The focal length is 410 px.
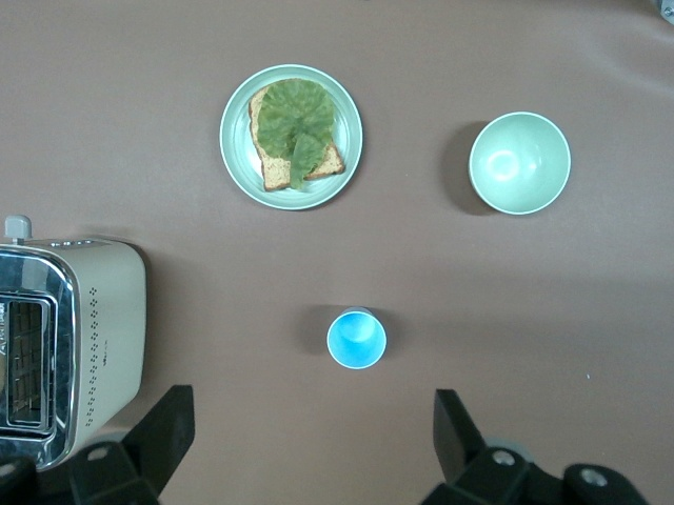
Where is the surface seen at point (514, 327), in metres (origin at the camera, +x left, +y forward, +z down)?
(-0.264, 0.616, 0.107)

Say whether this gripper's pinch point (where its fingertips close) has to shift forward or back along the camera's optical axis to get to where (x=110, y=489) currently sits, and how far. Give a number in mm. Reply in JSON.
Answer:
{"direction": "back", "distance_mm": 76}

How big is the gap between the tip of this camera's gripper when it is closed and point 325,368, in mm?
473

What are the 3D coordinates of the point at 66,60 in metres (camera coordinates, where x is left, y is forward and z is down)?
(0.394, 0.583, -0.284)

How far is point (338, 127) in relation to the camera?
57.7cm

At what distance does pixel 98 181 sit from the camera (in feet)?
1.965

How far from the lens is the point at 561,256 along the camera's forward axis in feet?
1.988

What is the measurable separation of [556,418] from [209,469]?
1.806ft

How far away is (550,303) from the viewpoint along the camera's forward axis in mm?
613

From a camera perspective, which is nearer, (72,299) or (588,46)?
(72,299)

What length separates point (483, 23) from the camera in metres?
0.577

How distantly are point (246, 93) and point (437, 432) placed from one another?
21.31 inches

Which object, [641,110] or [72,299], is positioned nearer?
[72,299]

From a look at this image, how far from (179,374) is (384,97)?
517mm

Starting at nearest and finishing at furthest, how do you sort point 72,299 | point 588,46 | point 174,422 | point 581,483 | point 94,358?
1. point 581,483
2. point 174,422
3. point 72,299
4. point 94,358
5. point 588,46

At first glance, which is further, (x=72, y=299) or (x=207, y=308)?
(x=207, y=308)

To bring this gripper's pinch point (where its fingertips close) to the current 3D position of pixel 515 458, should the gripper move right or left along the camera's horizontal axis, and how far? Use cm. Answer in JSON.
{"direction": "right", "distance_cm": 5.6}

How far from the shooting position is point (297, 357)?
2.043 ft

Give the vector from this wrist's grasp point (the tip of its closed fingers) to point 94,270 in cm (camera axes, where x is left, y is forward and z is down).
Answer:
(27.9, 31.2, -4.6)

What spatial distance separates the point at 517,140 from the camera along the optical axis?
0.573 meters

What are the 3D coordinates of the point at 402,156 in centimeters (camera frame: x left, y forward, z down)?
(-9.1, 59.4, -14.7)

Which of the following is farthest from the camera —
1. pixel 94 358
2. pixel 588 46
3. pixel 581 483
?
pixel 588 46

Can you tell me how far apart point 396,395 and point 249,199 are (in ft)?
1.219

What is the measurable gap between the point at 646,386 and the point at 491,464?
0.692 metres

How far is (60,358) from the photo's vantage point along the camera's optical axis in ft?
1.440

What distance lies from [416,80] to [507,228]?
25.3 cm

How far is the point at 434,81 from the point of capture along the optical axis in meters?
0.584
